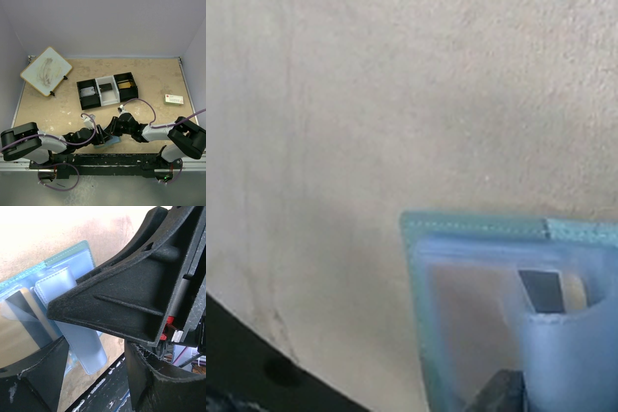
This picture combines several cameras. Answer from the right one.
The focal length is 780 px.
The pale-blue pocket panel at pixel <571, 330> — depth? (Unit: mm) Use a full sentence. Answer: From the viewpoint of this photo, the pale-blue pocket panel at pixel <571, 330> is 124mm away.
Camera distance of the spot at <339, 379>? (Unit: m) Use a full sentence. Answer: In camera coordinates, the spot at <339, 379> has a depth of 0.298m.
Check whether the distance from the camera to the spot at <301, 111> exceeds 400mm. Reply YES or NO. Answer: NO
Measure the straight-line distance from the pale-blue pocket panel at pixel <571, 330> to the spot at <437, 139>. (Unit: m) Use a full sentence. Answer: In the real scene, the pale-blue pocket panel at pixel <571, 330> and the spot at <437, 139> are separated by 0.087m, point to point.
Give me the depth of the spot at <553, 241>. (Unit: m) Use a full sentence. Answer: The spot at <553, 241> sits 0.163m from the camera.
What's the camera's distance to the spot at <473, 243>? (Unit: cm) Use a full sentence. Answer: The range from the camera to the spot at <473, 243> is 18.3cm.
